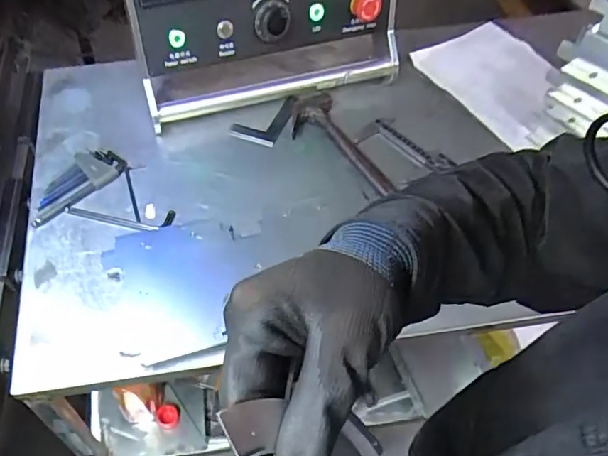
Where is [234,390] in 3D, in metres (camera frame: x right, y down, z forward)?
(-0.032, 0.073, 0.228)

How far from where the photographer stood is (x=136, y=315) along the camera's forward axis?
636mm

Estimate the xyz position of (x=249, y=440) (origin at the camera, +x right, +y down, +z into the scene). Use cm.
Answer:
(-2.4, 9.3, 22.0)

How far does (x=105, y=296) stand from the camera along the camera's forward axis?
2.164 feet

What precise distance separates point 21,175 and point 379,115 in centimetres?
61.2

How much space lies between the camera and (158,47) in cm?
80.9

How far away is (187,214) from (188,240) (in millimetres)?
70

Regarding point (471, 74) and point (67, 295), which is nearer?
point (67, 295)

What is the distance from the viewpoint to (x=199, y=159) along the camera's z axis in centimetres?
85.1

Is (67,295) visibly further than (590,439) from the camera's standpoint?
Yes

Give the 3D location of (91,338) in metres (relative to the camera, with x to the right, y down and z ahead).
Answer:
(-0.268, 0.138, 0.620)

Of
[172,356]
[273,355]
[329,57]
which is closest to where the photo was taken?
[273,355]

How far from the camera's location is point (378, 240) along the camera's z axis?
279 millimetres

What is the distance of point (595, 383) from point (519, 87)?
76.1 centimetres

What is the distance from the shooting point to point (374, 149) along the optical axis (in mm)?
875

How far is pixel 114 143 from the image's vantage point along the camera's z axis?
0.885 m

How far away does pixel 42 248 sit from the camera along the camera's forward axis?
27.85 inches

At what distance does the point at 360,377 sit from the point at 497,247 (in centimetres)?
16.4

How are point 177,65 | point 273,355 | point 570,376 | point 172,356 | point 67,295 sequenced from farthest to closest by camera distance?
point 177,65
point 67,295
point 172,356
point 570,376
point 273,355

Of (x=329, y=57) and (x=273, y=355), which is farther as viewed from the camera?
(x=329, y=57)

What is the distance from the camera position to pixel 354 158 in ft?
2.798

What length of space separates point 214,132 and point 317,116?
6.92 inches

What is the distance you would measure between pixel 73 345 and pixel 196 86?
19.40 inches
